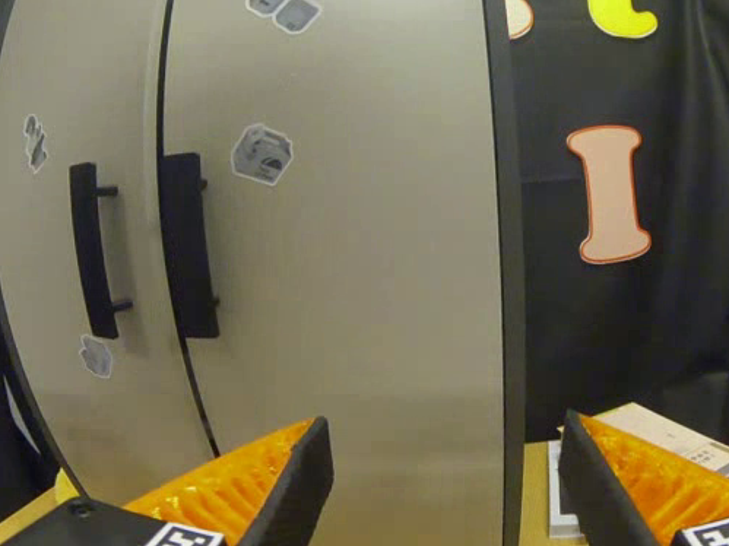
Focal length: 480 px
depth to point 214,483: 0.109 meters
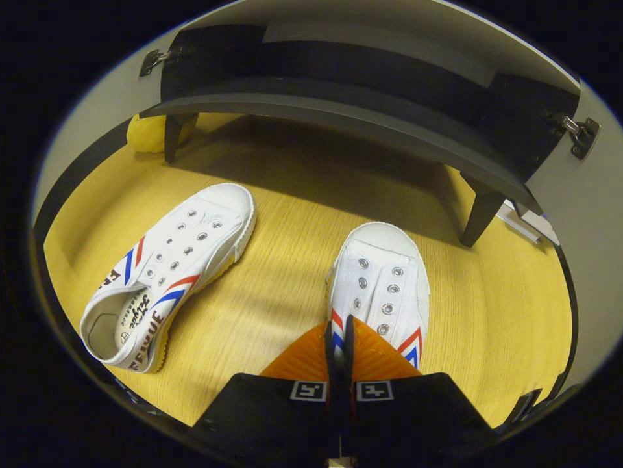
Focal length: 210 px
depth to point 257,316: 0.149 meters
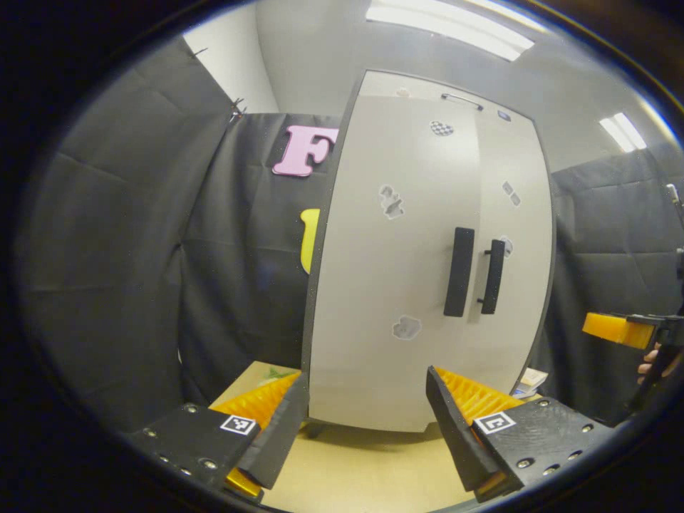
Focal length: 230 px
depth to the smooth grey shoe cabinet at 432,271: 0.389 meters
